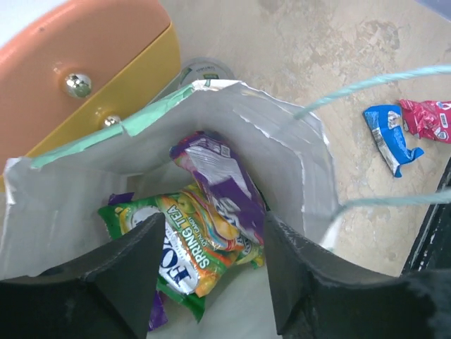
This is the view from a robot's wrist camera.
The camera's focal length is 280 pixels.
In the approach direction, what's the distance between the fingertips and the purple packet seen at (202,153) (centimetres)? Approximately 10.0cm.
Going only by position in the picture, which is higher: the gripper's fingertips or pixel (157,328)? The gripper's fingertips are higher in the picture.
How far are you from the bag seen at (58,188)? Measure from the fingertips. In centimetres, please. Roughly 12.3cm.
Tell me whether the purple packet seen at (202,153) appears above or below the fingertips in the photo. The purple packet seen at (202,153) appears above the fingertips in the photo.
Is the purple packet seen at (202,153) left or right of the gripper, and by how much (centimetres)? Should be 1.5cm left.
